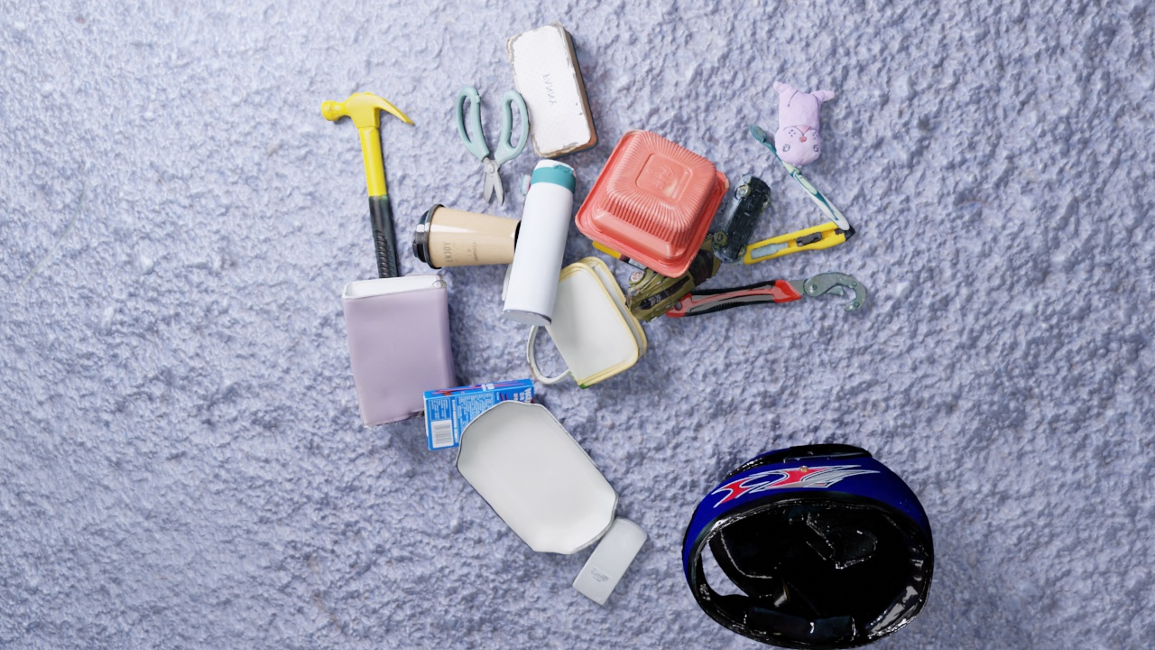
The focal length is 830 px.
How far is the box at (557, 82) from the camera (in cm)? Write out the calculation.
Opposite edges: (534, 28), (569, 153)
Actual size across the view ≈ 17.7 cm
Size in pixels = √((569 − 534)² + (153 − 28)²) = 130 px
Distance = focal length × actual size ÷ size in pixels = 830 × 17.7 ÷ 130 = 113.0 cm
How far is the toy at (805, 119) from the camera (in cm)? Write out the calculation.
Opposite edges: (801, 90), (801, 167)
Actual size across the view ≈ 10.0 cm
Size in pixels = 167 − 90 = 77 px
Distance = focal length × actual size ÷ size in pixels = 830 × 10.0 ÷ 77 = 107.8 cm
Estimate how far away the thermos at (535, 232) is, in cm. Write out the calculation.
Opposite edges: (556, 160), (524, 324)
Actual size across the view ≈ 22.7 cm
Size in pixels = √((556 − 524)² + (324 − 160)²) = 167 px
Distance = focal length × actual size ÷ size in pixels = 830 × 22.7 ÷ 167 = 112.8 cm
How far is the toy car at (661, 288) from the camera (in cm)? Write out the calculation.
Opposite edges: (626, 304), (718, 259)
Actual size across the view ≈ 14.0 cm
Size in pixels = √((718 − 626)² + (304 − 259)²) = 102 px
Distance = focal length × actual size ÷ size in pixels = 830 × 14.0 ÷ 102 = 113.9 cm
